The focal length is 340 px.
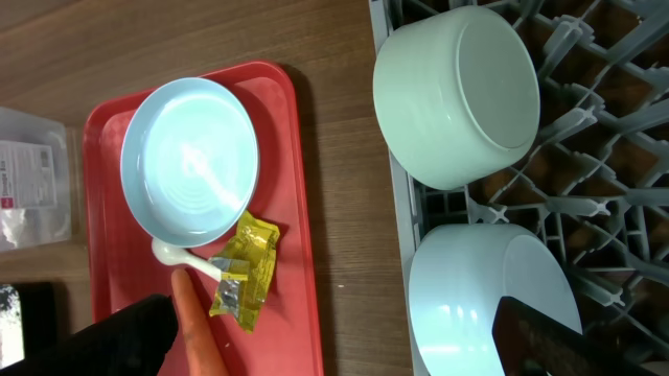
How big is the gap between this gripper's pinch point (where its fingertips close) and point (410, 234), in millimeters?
127

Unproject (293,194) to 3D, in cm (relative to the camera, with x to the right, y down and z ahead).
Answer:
(-3.8, 0.8, 34.5)

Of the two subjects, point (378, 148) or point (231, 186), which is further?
point (231, 186)

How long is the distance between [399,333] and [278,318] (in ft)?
0.403

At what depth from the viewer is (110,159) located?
42.8 cm

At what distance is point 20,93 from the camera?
0.490 m

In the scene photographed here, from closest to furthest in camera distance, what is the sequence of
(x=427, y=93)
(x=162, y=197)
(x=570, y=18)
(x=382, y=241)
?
(x=427, y=93) < (x=570, y=18) < (x=382, y=241) < (x=162, y=197)

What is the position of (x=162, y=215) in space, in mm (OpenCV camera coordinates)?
(-198, 33, 396)

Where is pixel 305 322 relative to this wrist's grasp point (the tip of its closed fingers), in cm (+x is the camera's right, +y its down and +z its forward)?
(-2.5, 10.0, 24.3)

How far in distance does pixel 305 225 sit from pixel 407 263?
0.134 m

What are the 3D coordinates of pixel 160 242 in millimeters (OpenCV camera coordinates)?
(-196, 64, 387)

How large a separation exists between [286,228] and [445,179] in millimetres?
184

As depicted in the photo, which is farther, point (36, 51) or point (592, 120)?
point (36, 51)

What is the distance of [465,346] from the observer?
171 millimetres

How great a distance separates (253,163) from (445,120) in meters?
0.210

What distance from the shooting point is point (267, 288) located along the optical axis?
343mm

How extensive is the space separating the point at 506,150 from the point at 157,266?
1.271 feet

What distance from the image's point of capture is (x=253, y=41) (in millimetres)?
368

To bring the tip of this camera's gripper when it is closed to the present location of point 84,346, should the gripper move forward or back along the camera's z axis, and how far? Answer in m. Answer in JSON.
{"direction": "back", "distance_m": 0.032}

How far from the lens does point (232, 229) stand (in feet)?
1.211

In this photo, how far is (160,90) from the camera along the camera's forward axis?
37.7 centimetres

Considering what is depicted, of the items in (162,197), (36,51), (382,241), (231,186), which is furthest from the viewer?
(36,51)

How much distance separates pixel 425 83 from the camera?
182mm

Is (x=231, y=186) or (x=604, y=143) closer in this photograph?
(x=604, y=143)

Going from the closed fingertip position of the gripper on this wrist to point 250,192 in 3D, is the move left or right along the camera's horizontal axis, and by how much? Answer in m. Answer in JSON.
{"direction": "left", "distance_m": 0.080}

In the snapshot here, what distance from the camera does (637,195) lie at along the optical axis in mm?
239

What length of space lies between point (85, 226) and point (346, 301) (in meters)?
0.363
